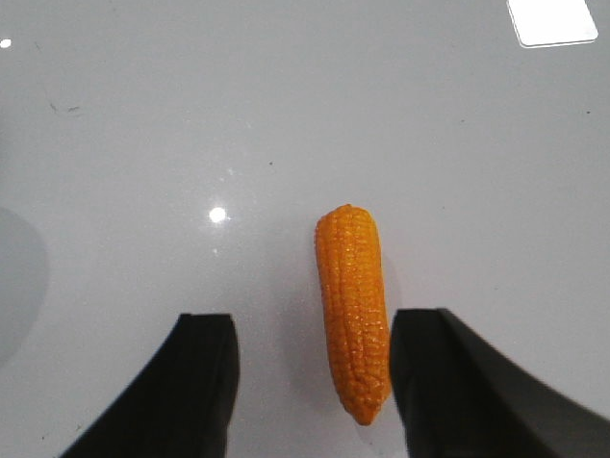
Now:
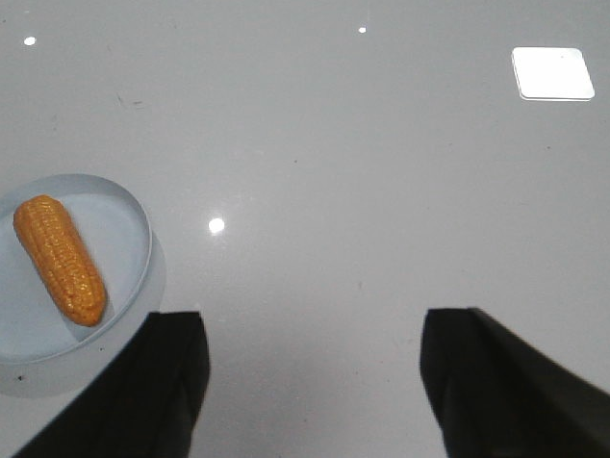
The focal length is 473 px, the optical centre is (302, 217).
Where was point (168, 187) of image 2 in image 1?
[117, 206]
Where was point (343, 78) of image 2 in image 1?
[310, 49]
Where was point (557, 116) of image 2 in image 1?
[569, 64]
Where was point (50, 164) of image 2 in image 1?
out of view
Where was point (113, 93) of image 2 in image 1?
[44, 101]
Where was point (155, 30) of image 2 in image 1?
[87, 19]
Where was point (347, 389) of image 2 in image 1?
out of view
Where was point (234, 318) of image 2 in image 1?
hidden
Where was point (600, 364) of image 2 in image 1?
out of view
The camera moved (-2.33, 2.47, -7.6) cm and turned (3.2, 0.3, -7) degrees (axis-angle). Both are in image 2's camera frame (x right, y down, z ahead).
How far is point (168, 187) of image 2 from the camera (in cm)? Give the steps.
In image 1: (117, 206)
Lens distortion: small
Without the rotation = (117, 206) rotated by (-3.2, -0.3, 7) degrees = (115, 210)
Shift in x = 115 - 168 = -53 px
Pixels from centre = 115 - 302 = -187 px
Depth = (focal length · move right - pixels from centre · move ahead) / shift = (473 · (-2.33) - (-187) · (-7.6)) / (-53) = (-1102.09 - 1421.2) / (-53) = -2523.29 / (-53) = 47.6 cm
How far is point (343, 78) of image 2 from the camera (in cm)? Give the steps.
In image 1: (310, 49)
Lens distortion: small
Without the rotation = (310, 49) rotated by (-3.2, -0.3, 7) degrees = (326, 80)
Shift in x = 326 - 343 = -17 px
Pixels from centre = 326 - 302 = 24 px
Depth = (focal length · move right - pixels from centre · move ahead) / shift = (473 · (-2.33) - 24 · (-7.6)) / (-17) = (-1102.09 - (-182.4)) / (-17) = -919.69 / (-17) = 54.1 cm
